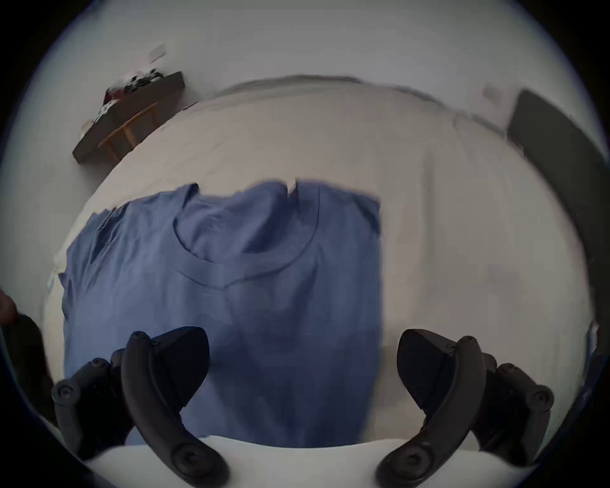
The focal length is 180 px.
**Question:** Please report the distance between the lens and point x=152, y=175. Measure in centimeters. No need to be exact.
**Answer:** 24 centimeters, roughly.

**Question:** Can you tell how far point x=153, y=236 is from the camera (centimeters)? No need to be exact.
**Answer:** Point x=153, y=236 sits about 15 centimeters away.

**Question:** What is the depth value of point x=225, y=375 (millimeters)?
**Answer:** Roughly 87 millimeters.

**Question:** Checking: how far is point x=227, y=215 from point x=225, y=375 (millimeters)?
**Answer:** Roughly 123 millimeters in a straight line.

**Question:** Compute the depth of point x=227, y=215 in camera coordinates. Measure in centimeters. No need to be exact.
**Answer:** 15 centimeters from the camera.

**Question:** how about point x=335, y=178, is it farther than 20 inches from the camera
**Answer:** no

